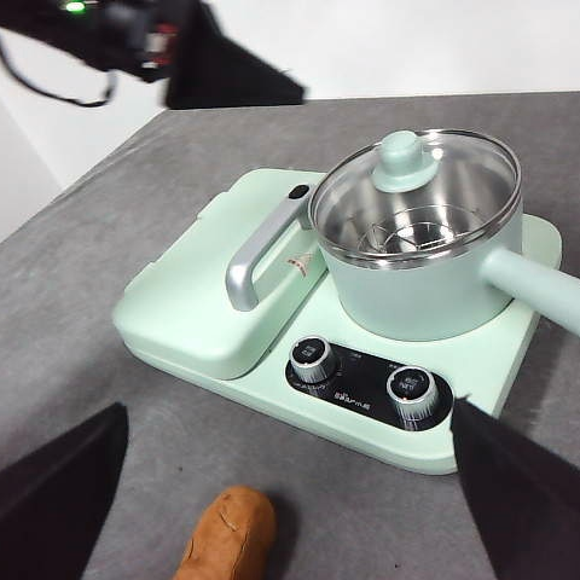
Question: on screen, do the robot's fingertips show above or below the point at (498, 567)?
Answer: above

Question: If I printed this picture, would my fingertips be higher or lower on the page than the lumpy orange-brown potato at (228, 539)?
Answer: higher

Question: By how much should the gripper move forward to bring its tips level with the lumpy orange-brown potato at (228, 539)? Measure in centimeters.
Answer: 18 cm

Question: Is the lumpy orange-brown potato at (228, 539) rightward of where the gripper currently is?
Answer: no

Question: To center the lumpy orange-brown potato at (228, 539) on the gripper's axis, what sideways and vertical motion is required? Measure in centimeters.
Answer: left: 4 cm / down: 22 cm

